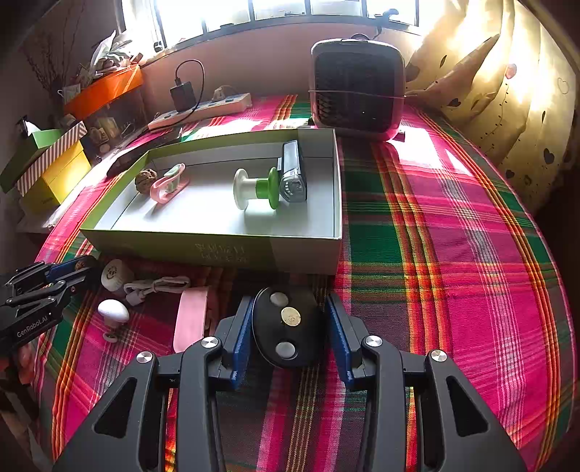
distance camera to the surface at (324, 98): 22.7 cm
the surface at (258, 105) range from camera: 41.1 cm
estimated 3D distance, the surface at (226, 70) to the surface at (258, 105): 19.5 cm
nearest to cam (the surface at (369, 162)|the surface at (241, 96)): the surface at (369, 162)
farther from viewpoint the surface at (226, 70) vs the surface at (246, 283): the surface at (226, 70)
depth to the surface at (191, 264): 15.5 cm
the surface at (241, 96) → the surface at (369, 162) length: 34.9 cm
point-to-point distance the surface at (246, 283)–the surface at (324, 98): 22.9 cm
